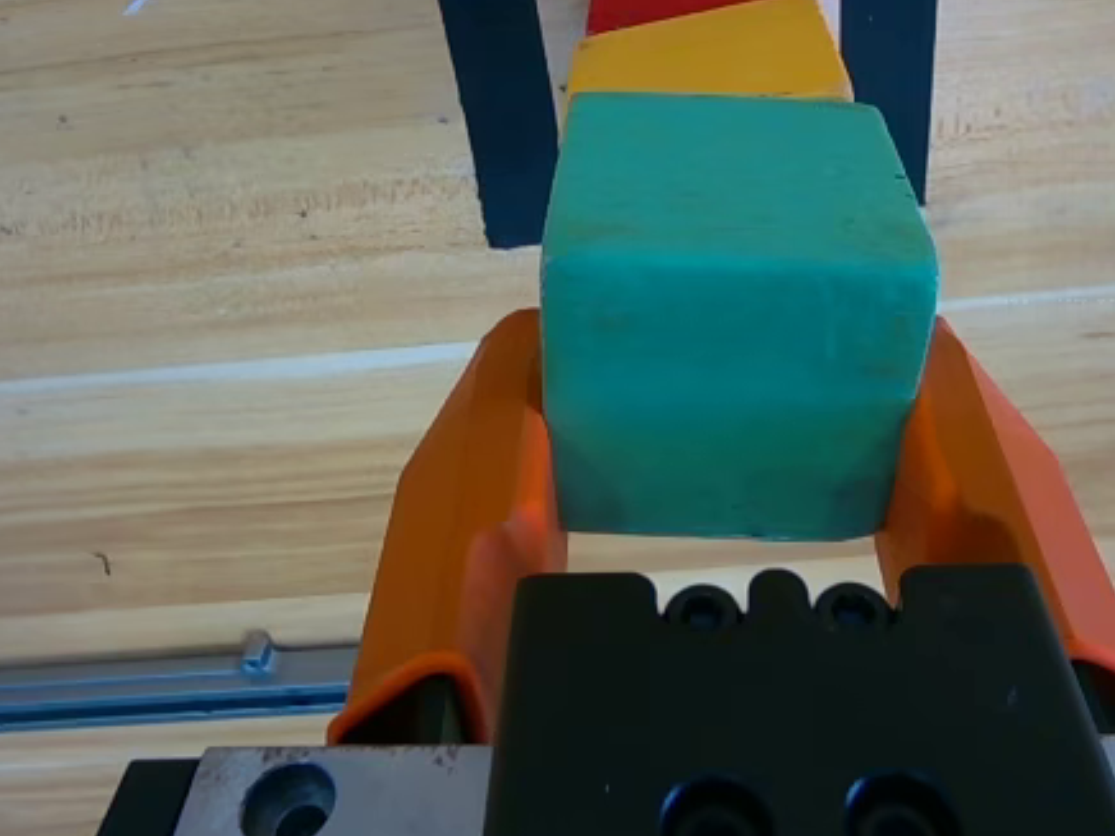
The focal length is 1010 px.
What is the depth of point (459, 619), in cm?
8.8
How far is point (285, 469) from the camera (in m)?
0.28
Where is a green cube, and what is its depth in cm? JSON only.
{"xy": [732, 315], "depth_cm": 10.2}
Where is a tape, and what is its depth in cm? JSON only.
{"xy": [474, 47], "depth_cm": 21.1}
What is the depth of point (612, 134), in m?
0.12
